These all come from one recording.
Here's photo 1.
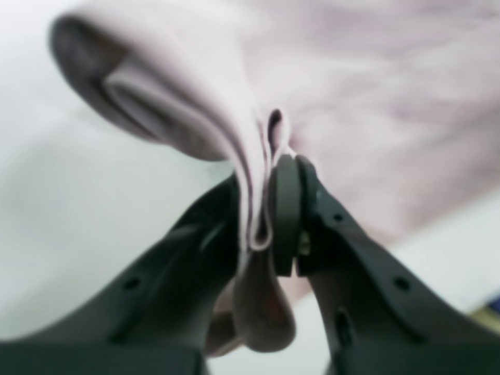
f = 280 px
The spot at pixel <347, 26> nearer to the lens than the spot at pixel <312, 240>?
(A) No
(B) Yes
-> A
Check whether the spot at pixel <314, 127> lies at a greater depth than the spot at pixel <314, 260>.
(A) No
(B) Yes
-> B
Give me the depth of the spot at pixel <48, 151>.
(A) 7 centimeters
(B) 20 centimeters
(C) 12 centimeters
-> B
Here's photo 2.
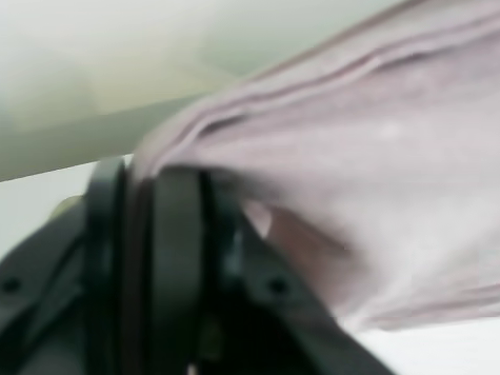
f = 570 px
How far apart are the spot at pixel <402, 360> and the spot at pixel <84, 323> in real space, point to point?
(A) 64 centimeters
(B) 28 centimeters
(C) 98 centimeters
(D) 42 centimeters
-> D
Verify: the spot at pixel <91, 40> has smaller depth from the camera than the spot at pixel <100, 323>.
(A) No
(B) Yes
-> A
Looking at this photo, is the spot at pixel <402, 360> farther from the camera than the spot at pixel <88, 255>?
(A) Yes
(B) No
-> A
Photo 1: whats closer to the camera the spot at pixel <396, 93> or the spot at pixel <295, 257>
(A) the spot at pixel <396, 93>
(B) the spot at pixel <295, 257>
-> B
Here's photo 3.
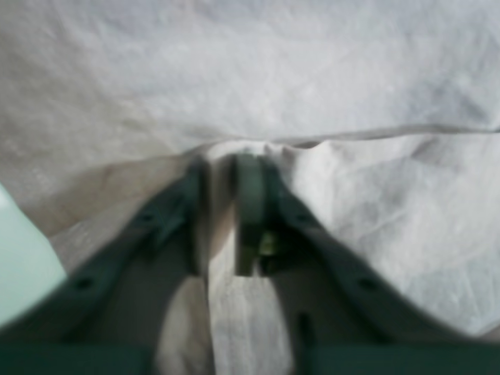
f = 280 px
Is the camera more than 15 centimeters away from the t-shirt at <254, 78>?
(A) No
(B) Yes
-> A
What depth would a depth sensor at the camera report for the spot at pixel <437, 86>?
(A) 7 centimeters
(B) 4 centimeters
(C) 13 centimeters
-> C
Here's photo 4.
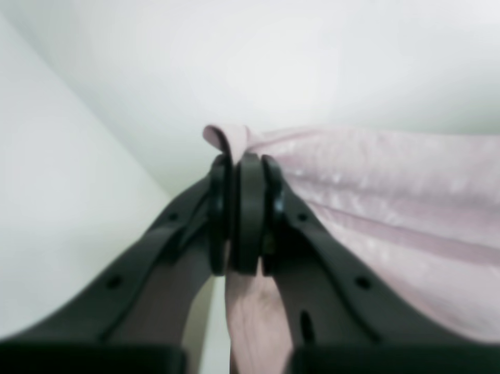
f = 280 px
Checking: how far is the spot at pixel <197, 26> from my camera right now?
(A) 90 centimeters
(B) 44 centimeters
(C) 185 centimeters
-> B
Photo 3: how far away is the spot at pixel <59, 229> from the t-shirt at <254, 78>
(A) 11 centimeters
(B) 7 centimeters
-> A
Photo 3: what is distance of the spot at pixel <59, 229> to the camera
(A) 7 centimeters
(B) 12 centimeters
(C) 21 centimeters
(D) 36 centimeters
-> B
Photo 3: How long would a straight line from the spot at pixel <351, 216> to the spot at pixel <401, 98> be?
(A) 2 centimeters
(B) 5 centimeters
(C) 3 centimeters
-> B
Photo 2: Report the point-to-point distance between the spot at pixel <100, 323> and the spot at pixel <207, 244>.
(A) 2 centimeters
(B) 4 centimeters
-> A
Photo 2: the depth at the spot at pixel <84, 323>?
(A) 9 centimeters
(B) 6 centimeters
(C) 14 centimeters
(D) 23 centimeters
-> A
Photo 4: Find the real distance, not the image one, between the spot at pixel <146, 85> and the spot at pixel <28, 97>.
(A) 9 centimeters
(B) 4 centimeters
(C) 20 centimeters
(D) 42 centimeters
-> C
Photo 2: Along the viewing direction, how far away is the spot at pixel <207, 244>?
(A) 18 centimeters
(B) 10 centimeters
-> B
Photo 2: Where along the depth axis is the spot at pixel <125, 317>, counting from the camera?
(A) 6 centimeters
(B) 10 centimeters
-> B
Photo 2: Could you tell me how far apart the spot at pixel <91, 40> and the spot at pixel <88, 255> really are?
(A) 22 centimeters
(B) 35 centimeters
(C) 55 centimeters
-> C
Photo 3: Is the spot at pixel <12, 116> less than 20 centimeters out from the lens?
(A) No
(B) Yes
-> B
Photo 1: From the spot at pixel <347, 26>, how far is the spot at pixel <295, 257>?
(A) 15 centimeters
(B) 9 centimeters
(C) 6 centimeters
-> A
